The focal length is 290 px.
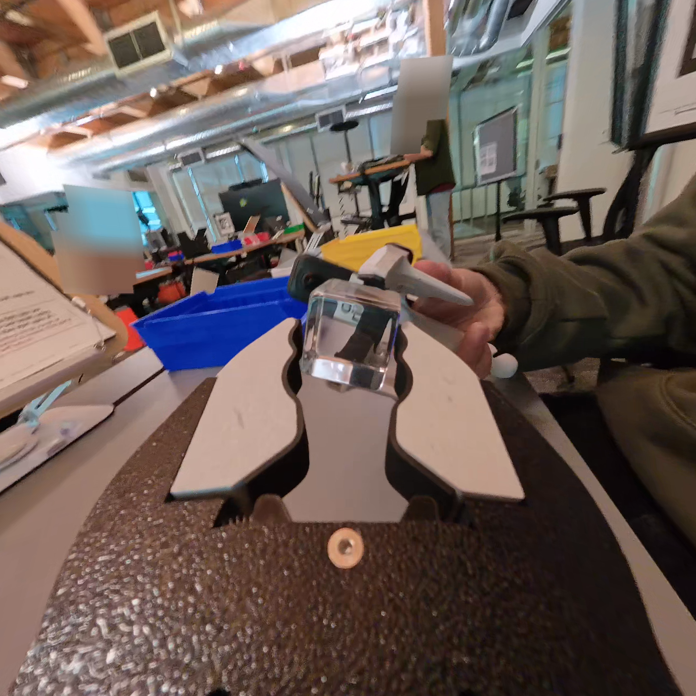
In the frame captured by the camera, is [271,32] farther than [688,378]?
Yes

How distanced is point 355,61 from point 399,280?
20.169 ft

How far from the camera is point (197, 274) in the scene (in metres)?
3.328

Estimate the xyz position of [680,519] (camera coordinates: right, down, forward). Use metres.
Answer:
(0.198, 0.102, 0.174)

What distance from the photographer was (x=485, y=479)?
0.064 meters

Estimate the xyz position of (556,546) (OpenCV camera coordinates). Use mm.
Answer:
(38, 36, 53)

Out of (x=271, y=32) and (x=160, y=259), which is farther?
(x=160, y=259)

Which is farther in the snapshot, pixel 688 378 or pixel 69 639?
pixel 688 378

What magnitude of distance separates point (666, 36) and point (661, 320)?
518mm

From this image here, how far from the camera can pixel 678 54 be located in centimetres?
44.9

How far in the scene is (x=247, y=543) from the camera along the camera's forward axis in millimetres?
49

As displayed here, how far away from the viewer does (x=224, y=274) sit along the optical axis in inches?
134.92

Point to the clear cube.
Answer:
[350, 335]

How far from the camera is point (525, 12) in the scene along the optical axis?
3.688 meters

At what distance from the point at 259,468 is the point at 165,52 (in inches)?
172.42

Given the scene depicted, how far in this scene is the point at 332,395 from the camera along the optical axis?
1.195ft

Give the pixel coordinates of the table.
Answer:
(56, 546)

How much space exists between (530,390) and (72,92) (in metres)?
5.250

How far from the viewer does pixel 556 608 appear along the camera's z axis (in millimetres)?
43
